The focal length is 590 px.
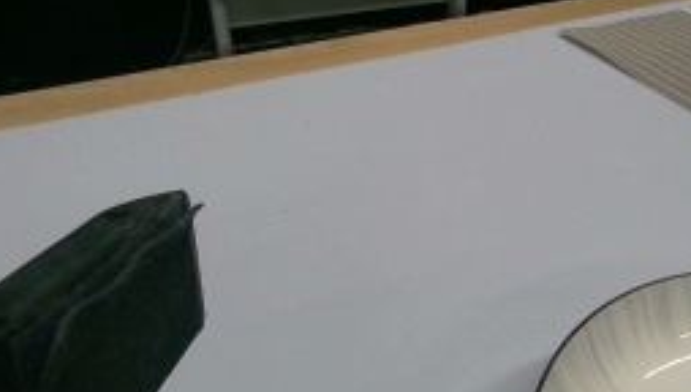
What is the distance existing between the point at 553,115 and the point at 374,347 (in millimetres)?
222

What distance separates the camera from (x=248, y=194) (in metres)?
0.331

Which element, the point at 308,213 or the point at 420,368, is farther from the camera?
the point at 308,213

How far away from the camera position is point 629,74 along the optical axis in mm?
422

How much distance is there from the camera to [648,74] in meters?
0.420

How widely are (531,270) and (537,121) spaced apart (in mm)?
144

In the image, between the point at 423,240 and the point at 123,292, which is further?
the point at 423,240

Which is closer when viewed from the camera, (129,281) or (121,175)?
(129,281)

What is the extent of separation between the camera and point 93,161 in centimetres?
36.5

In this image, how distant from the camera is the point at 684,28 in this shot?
48.8 cm

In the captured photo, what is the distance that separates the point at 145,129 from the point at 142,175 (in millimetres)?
55

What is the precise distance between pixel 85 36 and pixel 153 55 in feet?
0.641

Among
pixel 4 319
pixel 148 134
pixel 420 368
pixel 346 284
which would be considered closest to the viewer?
pixel 4 319

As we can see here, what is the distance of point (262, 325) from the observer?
10.10 inches

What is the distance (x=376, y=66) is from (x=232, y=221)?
0.200 meters

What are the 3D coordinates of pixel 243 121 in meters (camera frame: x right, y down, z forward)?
(-0.065, -0.049, 0.397)

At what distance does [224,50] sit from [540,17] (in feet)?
4.156

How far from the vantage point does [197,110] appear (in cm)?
41.1

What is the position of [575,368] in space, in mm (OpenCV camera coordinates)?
(76, 57, 187)

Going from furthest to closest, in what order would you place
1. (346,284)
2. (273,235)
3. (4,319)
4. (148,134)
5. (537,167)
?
(148,134), (537,167), (273,235), (346,284), (4,319)

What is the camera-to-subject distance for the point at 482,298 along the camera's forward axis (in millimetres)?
259

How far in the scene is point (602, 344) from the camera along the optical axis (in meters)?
0.193

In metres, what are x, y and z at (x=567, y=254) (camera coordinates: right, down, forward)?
(0.108, 0.029, 0.276)
